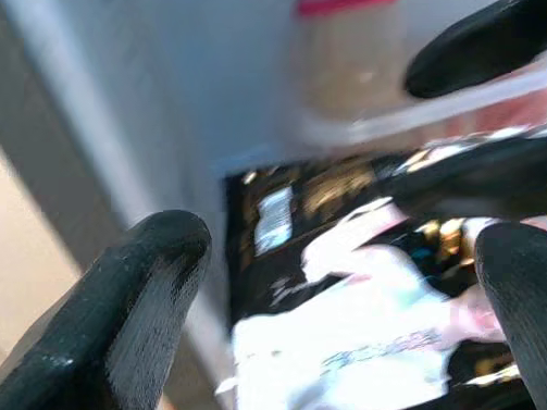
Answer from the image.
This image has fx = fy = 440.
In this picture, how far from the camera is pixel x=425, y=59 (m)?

It's 0.177 meters away.

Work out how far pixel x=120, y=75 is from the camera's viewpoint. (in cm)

Estimated at 17.5 centimeters.

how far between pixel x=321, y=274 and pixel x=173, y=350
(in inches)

Around 4.3 inches.

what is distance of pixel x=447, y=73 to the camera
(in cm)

Its depth is about 17.5 centimeters.

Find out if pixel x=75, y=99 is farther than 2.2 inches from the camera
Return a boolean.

True

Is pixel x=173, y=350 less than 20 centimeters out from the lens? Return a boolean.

True

